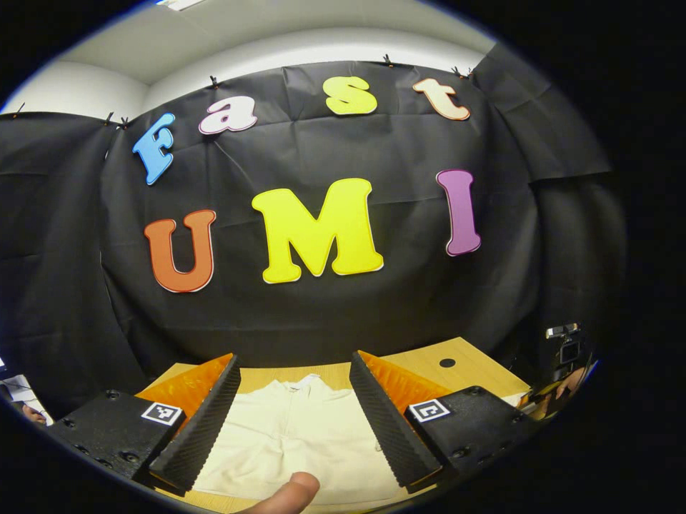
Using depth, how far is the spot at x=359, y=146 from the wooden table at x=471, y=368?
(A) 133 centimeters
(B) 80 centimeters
(B) 80 centimeters
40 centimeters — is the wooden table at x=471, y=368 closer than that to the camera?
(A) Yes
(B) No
(B) No
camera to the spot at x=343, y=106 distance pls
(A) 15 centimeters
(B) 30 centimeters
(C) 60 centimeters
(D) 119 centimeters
(C) 60 centimeters
